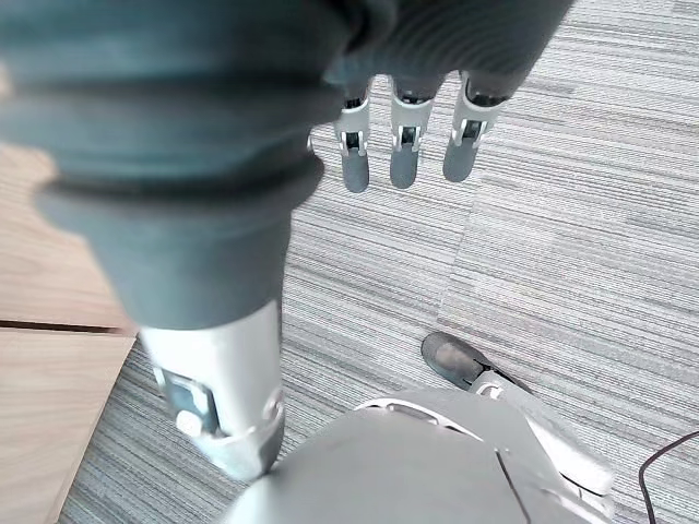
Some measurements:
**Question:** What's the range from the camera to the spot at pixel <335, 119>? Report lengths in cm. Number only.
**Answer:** 6.5

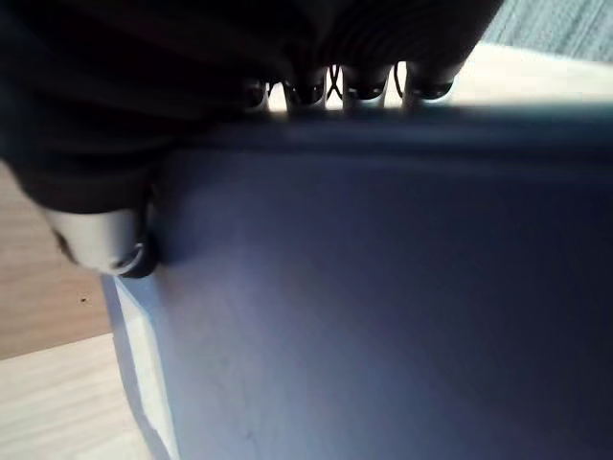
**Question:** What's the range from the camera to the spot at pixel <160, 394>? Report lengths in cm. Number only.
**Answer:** 13.4

